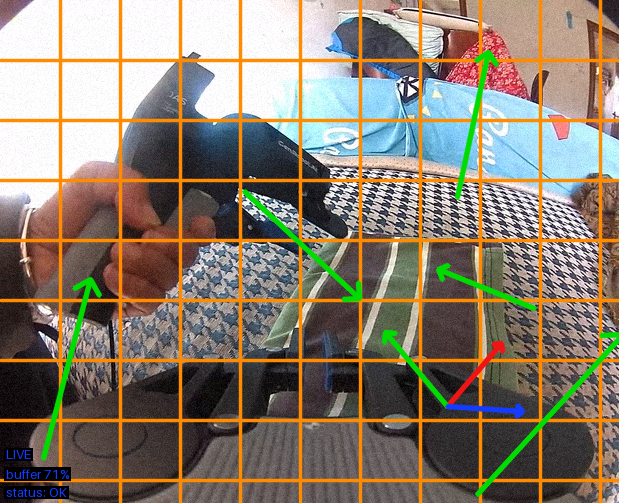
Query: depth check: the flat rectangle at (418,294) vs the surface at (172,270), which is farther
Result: It's the flat rectangle at (418,294).
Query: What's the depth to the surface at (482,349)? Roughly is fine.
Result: It's about 16 cm away.
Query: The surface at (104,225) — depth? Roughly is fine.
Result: Maybe 12 cm.
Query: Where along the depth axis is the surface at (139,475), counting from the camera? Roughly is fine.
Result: That's 3 cm.
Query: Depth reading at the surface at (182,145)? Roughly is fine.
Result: Around 15 cm.
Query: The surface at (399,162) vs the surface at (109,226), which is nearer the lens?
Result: That would be the surface at (109,226).
